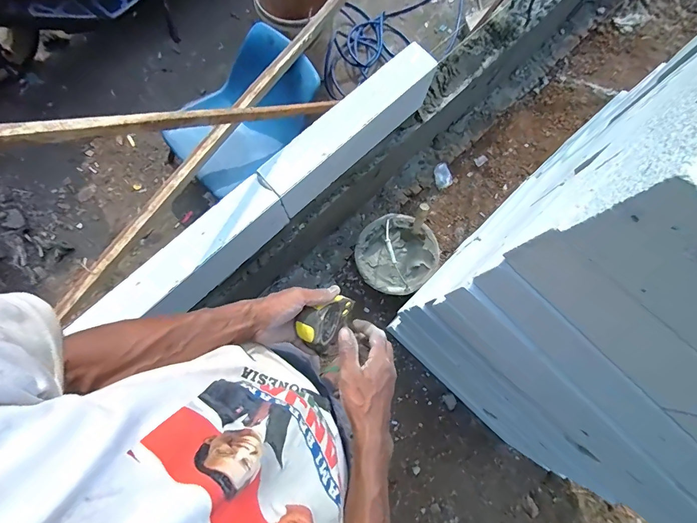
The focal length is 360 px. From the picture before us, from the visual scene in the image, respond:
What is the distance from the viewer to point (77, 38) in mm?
1720

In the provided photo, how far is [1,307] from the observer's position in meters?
0.264

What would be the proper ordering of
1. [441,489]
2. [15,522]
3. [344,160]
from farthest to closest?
[441,489], [344,160], [15,522]

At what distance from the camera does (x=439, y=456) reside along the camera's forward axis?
1357 mm

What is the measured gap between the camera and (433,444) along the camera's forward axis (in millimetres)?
1365

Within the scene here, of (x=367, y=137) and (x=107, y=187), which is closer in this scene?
(x=367, y=137)

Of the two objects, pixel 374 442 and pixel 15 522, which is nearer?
pixel 15 522

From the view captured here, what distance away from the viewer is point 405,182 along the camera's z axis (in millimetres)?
1547

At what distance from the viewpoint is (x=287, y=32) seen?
1.391 m

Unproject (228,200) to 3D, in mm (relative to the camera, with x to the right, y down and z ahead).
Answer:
(-312, -160, 937)

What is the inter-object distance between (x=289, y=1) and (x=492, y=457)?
1990 mm

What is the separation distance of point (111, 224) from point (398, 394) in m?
1.413

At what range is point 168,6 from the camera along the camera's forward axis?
1.733 metres

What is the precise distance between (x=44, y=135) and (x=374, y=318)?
3.845 ft

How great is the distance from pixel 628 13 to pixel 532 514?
2354 millimetres

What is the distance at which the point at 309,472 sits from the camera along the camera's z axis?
340mm

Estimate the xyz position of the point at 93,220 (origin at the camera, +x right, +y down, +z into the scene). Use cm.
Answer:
(-111.7, -17.9, 157.9)

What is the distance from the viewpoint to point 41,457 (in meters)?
0.166

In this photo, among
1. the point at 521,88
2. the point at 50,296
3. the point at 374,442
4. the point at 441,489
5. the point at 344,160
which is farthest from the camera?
the point at 521,88

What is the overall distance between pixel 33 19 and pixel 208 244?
1.322m

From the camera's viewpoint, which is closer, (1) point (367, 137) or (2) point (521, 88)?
(1) point (367, 137)

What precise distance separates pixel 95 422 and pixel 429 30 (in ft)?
7.171

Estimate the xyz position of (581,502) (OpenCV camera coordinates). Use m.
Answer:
(0.891, 0.920, 1.378)
